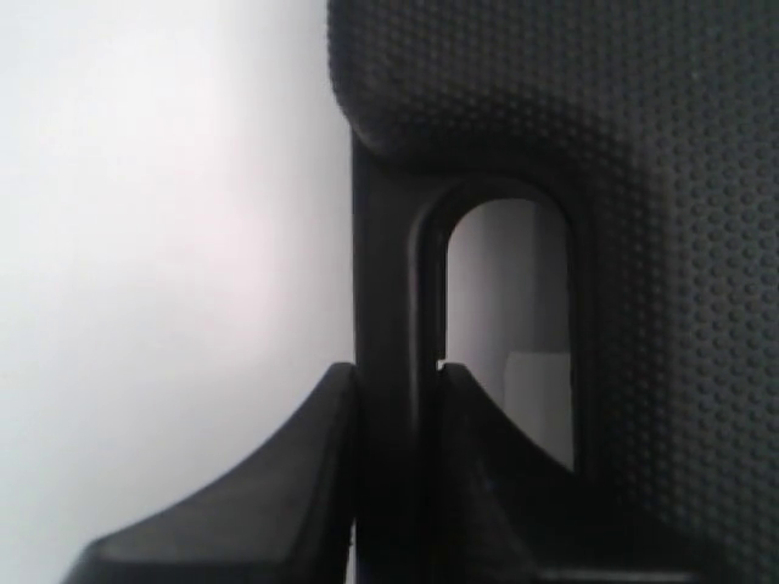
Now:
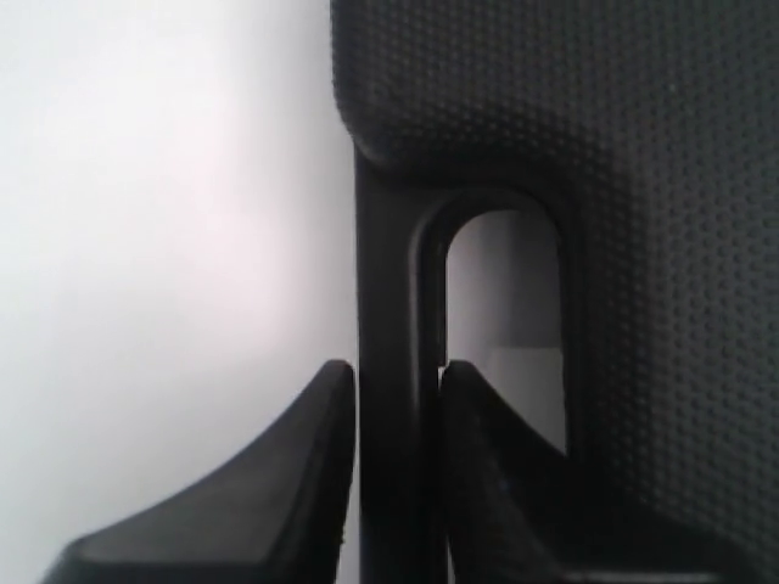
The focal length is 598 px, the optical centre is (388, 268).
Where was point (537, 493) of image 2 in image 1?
on the gripper
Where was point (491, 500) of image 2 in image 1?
on the gripper
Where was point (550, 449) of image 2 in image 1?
on the gripper
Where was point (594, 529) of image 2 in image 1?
on the gripper
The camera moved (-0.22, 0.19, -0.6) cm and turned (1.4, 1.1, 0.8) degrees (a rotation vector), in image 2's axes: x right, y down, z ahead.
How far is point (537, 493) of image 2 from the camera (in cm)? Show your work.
Match in image 1: it moves with the camera, so can't triangulate
Depth ≈ 6.9 cm
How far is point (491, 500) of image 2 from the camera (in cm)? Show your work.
Match in image 1: it moves with the camera, so can't triangulate
Depth ≈ 6.7 cm
